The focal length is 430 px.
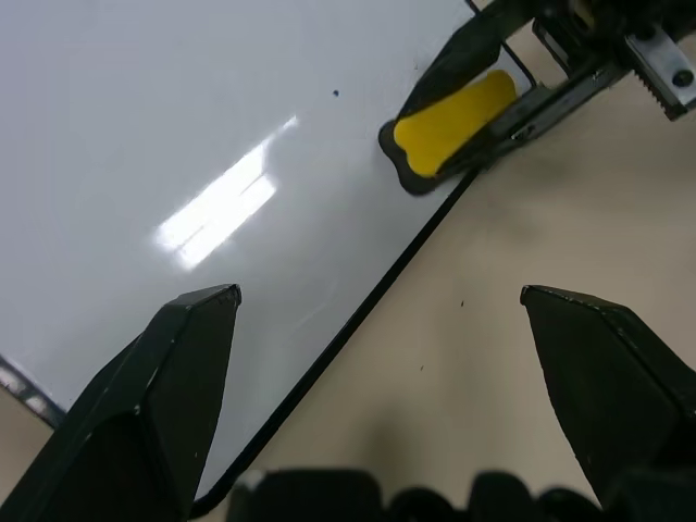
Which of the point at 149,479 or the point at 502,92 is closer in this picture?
the point at 149,479

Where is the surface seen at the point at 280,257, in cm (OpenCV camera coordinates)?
(-2.5, -0.2, 15.5)

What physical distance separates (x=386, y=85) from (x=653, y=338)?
16.3cm

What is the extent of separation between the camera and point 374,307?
172mm

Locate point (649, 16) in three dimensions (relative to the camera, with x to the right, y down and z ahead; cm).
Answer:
(10.4, -8.5, 14.6)

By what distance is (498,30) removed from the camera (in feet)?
0.562

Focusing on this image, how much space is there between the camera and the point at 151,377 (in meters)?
0.061

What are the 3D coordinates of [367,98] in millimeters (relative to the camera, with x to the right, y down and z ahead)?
(8, -74, 192)

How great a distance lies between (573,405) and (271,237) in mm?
109

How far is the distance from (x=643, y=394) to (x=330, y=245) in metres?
0.119

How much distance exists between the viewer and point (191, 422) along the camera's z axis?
72mm

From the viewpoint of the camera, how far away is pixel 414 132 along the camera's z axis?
6.88 inches

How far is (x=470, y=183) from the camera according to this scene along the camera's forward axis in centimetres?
21.1

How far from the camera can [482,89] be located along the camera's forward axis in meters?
0.183

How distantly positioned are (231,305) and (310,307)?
0.198ft

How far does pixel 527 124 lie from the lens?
0.169 m

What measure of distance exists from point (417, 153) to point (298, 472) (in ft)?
0.472

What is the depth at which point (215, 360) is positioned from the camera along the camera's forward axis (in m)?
0.084

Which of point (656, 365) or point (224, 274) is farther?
point (224, 274)

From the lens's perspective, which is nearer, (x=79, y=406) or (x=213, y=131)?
(x=79, y=406)

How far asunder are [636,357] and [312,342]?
106 millimetres
